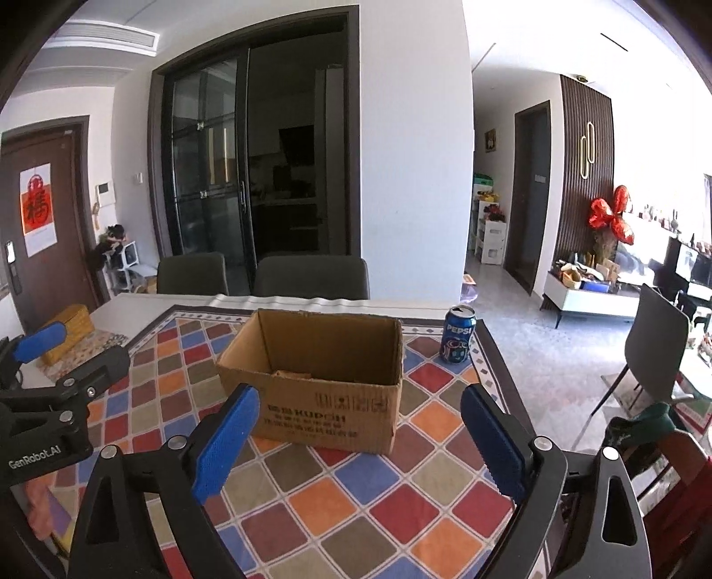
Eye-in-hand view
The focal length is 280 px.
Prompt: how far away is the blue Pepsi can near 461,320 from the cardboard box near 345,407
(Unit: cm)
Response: Just about 29.3 centimetres.

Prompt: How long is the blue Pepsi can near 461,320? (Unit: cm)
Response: Probably 12.1 centimetres.

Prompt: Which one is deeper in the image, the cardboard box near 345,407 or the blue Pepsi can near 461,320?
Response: I think the blue Pepsi can.

